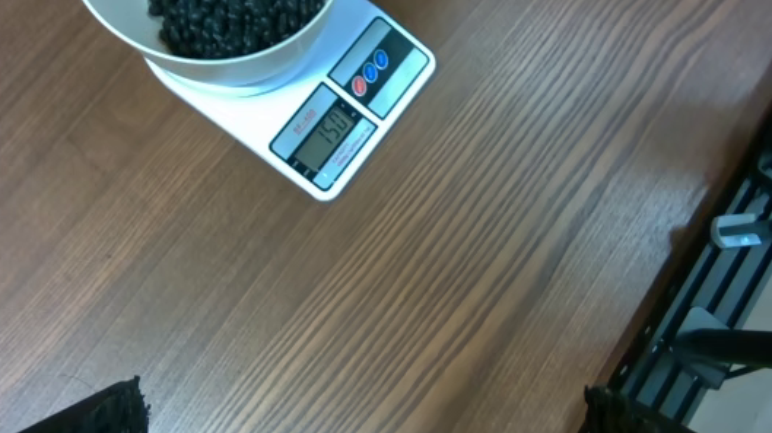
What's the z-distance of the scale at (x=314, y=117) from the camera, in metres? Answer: 0.356 meters
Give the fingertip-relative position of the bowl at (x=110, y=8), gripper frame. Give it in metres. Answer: left by 0.164 meters / up by 0.076 meters / forward by 0.251 meters
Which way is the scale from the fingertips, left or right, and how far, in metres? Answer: left by 0.047 meters
